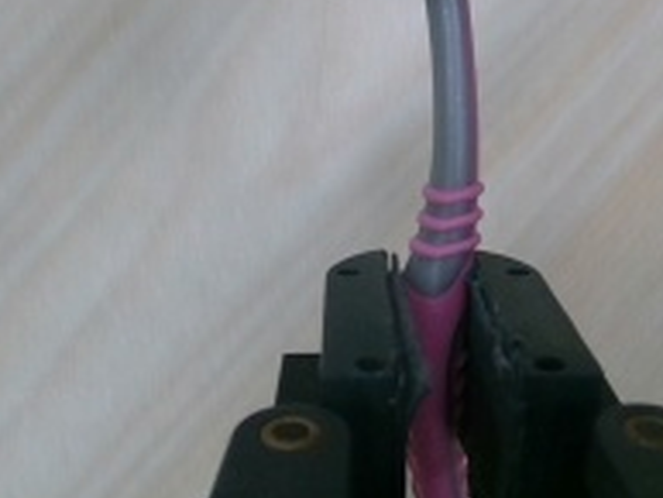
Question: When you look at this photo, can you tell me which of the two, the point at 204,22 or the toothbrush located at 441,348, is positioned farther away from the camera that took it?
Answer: point at 204,22

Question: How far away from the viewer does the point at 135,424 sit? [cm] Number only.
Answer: 16

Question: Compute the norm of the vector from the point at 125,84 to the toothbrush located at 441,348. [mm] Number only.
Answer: 100

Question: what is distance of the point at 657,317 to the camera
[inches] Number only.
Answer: 6

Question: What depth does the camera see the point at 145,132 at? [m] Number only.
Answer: 0.16

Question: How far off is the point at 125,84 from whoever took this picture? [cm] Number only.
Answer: 16

